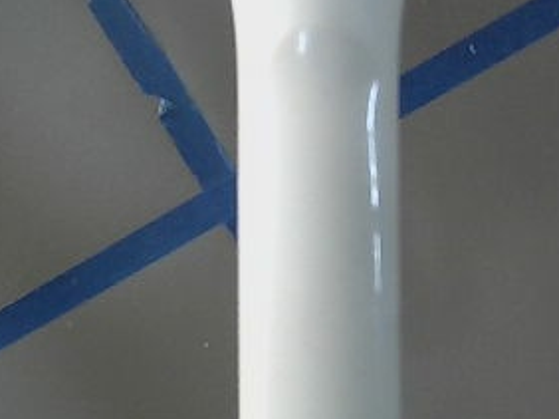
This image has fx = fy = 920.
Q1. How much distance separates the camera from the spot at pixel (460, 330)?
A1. 25.3 centimeters.

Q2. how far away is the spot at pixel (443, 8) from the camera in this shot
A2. 22.6 centimeters.

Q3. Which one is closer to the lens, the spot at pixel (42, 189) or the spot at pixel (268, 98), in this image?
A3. The spot at pixel (268, 98).

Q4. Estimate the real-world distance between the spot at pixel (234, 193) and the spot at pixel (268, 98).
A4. 9.9 centimeters.

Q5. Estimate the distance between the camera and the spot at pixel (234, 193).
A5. 23.5 centimeters.

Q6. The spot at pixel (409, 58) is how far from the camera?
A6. 22.9 centimeters.

